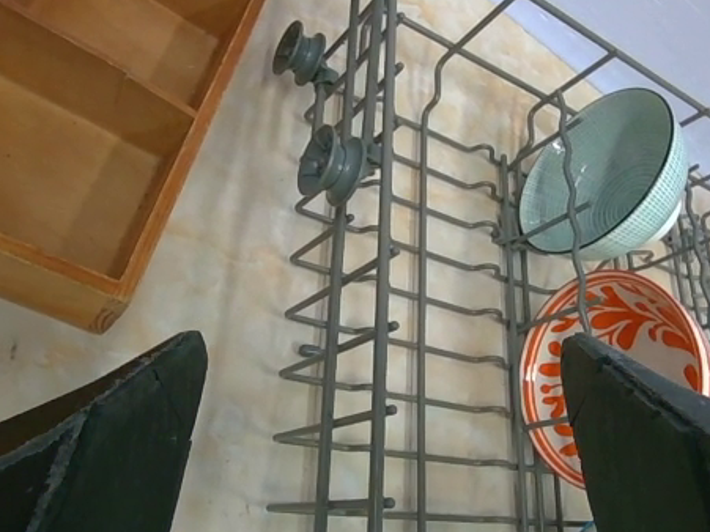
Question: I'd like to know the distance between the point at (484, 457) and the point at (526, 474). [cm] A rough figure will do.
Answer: 3 cm.

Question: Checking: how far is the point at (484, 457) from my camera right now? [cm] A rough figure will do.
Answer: 34 cm.

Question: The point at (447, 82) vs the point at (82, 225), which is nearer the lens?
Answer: The point at (82, 225).

